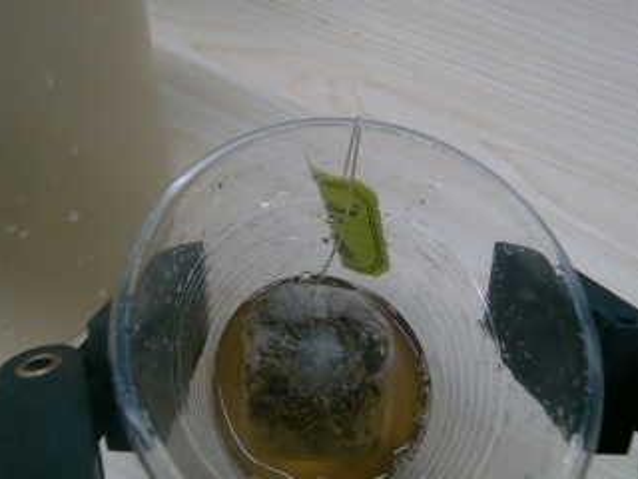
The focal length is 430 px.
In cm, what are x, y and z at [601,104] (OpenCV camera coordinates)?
(15.2, -7.2, 23.5)

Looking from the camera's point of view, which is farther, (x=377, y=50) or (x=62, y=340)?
(x=377, y=50)

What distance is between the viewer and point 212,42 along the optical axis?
0.750 ft

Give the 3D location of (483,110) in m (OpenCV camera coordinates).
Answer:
(0.084, -0.066, 0.223)

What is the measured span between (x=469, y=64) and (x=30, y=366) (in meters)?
0.247

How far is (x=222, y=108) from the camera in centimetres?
20.5

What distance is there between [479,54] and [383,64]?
0.191 ft

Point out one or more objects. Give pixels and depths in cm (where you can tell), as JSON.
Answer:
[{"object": "cream container", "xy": [14, 180], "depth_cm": 9.6}, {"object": "clear cup", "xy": [355, 300]}]

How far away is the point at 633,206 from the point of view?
20.1 centimetres

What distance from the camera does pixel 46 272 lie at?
0.397ft

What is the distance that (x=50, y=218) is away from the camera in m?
0.111

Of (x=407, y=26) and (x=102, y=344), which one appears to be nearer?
(x=102, y=344)

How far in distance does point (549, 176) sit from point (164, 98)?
18.6cm

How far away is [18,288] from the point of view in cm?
11.7

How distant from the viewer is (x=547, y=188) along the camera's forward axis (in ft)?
0.659

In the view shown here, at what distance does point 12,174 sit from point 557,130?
23.1cm

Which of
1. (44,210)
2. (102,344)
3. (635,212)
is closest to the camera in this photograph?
(102,344)

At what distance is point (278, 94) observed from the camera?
21.4 cm
